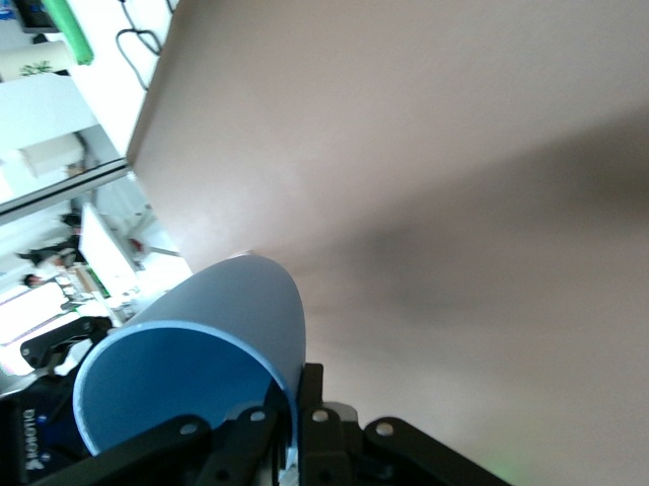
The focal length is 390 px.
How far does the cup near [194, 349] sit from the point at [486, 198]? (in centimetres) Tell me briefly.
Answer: Approximately 29.9 cm.
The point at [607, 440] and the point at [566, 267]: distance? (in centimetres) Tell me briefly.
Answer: 21.5 cm
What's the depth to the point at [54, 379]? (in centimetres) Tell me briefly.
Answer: Close to 28.7 cm.
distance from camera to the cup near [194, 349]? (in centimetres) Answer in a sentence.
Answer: The depth is 20.2 cm.
